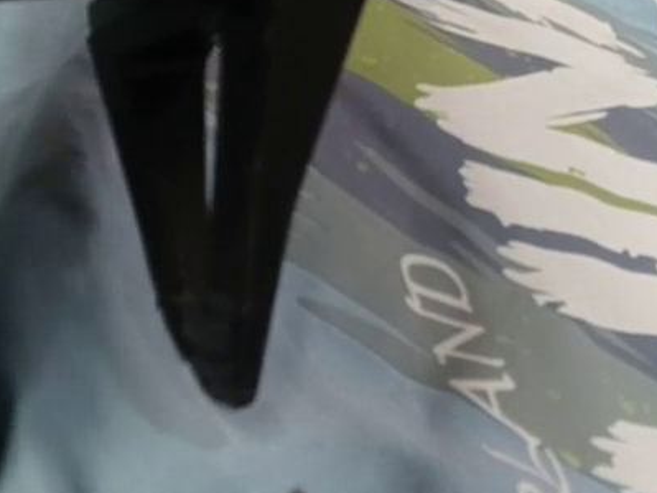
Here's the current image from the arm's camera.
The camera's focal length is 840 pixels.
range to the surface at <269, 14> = 4.2 in.
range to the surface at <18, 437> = 5.0 in.
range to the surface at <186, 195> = 5.6 in.
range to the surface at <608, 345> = 7.4 in.
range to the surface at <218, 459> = 5.4 in.
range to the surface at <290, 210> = 4.8 in.
